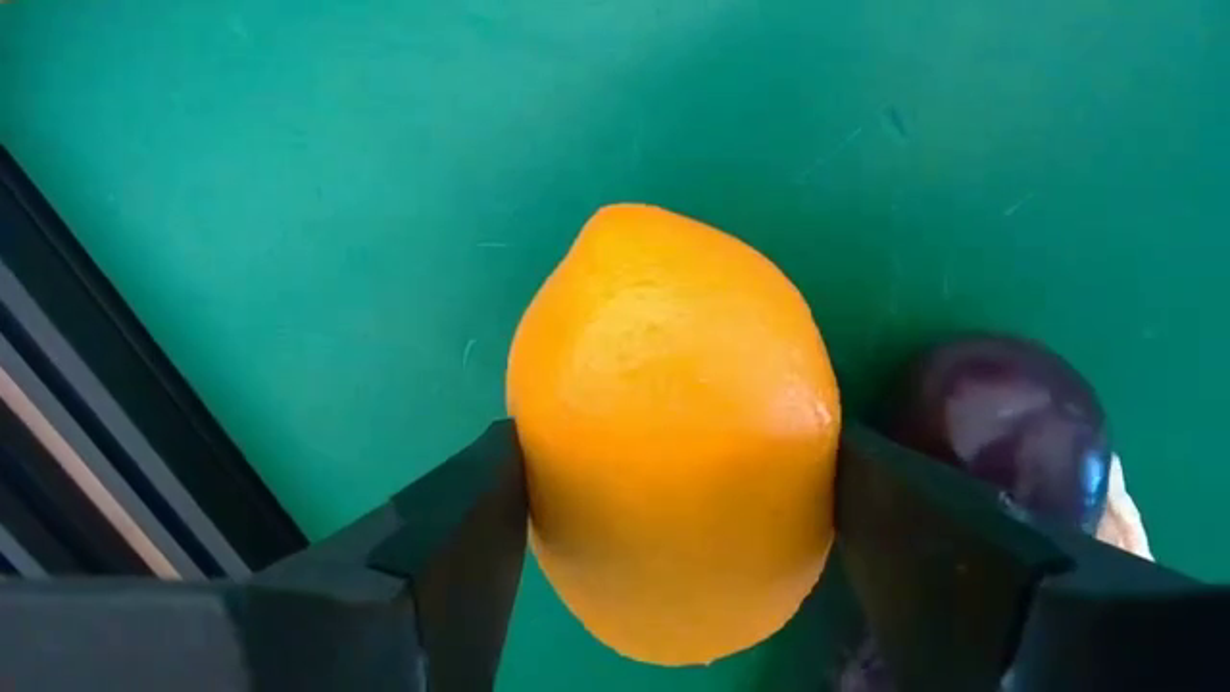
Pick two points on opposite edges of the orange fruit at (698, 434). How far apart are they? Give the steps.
Real size: about 4.8 cm
Endpoints: (519, 434), (836, 434)
Apparent size = 836 - 519 = 317 px
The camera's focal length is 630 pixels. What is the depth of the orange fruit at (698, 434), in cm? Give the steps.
Depth = focal length * real size / apparent size = 630 * 4.8 / 317 = 9.5 cm
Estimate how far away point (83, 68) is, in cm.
13.2
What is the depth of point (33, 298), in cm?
13.6
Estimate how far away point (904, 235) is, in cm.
12.3
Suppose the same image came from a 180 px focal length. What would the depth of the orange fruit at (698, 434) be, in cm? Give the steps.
Depth = focal length * real size / apparent size = 180 * 4.8 / 317 = 2.7 cm
